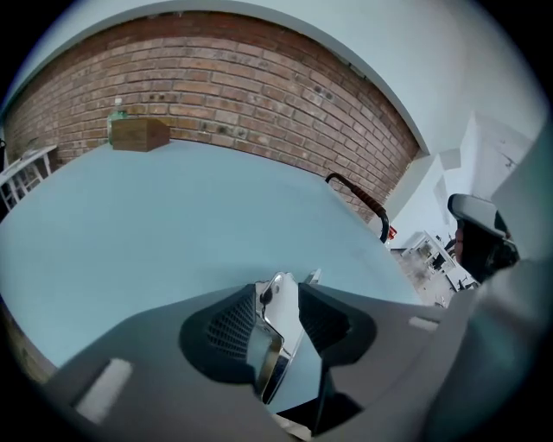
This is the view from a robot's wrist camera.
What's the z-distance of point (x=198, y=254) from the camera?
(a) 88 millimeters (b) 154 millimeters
b
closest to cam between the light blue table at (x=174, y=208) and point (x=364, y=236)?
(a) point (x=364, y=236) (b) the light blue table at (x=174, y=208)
b
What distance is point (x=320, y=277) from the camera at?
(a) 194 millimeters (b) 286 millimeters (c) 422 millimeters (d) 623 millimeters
a
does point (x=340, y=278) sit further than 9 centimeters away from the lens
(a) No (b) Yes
b
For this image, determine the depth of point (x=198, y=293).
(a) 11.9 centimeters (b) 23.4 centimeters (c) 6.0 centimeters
a
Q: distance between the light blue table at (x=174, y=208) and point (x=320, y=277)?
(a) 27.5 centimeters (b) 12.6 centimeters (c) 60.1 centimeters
a
